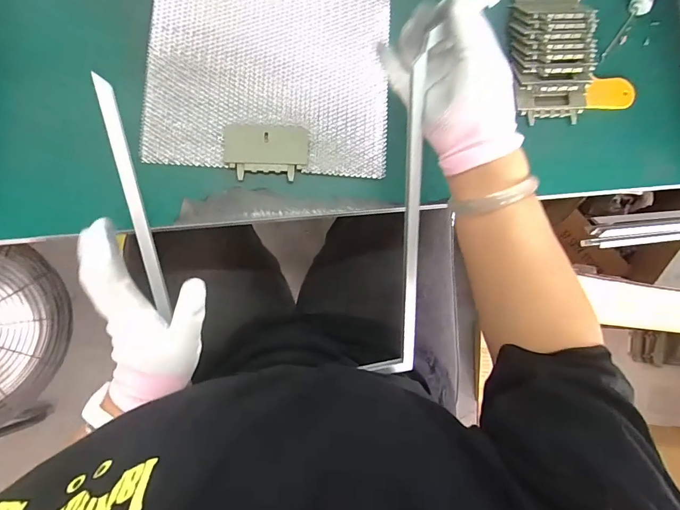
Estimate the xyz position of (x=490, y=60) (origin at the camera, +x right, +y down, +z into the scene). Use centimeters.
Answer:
(12.1, -15.6, 31.7)

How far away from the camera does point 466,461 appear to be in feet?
0.849

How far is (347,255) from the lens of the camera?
564 millimetres

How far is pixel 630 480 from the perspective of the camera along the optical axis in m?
0.235

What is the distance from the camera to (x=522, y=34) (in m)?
0.435

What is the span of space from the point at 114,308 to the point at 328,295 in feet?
0.973

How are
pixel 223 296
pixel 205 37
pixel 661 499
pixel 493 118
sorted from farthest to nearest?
pixel 223 296 → pixel 205 37 → pixel 493 118 → pixel 661 499

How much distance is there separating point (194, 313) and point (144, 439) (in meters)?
0.116

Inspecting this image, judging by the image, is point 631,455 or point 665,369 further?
point 665,369

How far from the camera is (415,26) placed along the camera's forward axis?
32.9 cm

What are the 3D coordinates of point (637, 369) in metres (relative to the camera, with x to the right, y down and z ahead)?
(0.793, 0.307, 1.051)

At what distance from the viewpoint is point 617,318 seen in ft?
4.140

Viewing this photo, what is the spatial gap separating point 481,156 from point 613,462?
23.0cm

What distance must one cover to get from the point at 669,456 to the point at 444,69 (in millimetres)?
1211

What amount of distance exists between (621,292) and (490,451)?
4.040 ft

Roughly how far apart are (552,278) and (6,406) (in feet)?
3.614

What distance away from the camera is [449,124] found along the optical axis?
0.330m

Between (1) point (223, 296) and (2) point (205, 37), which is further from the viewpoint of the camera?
(1) point (223, 296)

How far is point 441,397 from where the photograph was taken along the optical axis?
0.540m

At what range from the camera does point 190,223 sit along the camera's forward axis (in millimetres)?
405

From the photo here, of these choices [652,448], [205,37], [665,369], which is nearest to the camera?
[652,448]

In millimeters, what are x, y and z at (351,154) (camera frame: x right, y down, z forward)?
(12, -107, 422)
